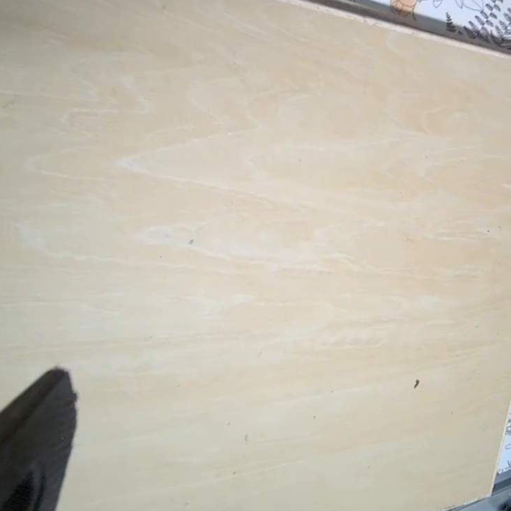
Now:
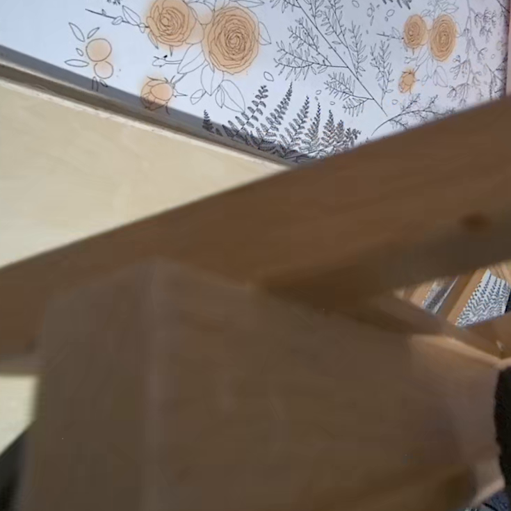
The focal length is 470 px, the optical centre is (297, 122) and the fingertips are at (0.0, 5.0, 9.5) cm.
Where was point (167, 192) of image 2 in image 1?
[429, 96]
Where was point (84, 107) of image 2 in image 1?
[354, 16]
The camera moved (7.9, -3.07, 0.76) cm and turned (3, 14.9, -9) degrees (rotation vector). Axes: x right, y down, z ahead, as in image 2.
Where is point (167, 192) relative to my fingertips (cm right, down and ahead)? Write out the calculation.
In image 1: (429, 96)
Lens distortion: small
Corrected for the turn = (429, 96) rotated by (-3, -14.9, 9) degrees = (304, 132)
Parallax in x = 304 - 167 = 137 px
Pixels from centre = 304 - 297 = 7 px
Depth = (focal length * move right - pixels from centre * move ahead) / parallax = (470 * 7.9 - 7 * 0.76) / 137 = (3713 - 5.32) / 137 = 3707.68 / 137 = 27.1 cm
Right of the camera: about -7.5 cm
Down from the camera: about 3.8 cm
From the fingertips = (right, down, depth) - fingertips = (-7.5, 3.8, 27.1) - (0.0, 5.0, 9.5) = (-7.5, -1.2, 17.6) cm
Is that point where the fingertips would close? no
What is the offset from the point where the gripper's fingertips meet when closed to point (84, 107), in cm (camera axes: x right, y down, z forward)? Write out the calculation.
In image 1: (354, 16)
Lens distortion: small
Corrected for the turn = (354, 16) rotated by (-3, -14.9, 9) degrees = (245, 42)
Parallax in x = 245 - 84 = 161 px
Pixels from centre = 245 - 297 = -52 px
Depth = (focal length * move right - pixels from centre * move ahead) / parallax = (470 * 7.9 - (-52) * 0.76) / 161 = (3713 - (-39.52)) / 161 = 3752.52 / 161 = 23.3 cm
Right of the camera = (x - centre x) * depth / focal length = (84 - 297) * 23.3 / 470 = -10.6 cm
Down from the camera = (y - centre y) * depth / focal length = (107 - 122) * 23.3 / 470 = -0.7 cm
From the fingertips = (right, down, depth) - fingertips = (-10.6, -0.7, 23.3) - (0.0, 5.0, 9.5) = (-10.6, -5.7, 13.8) cm
Is that point where the fingertips would close? no
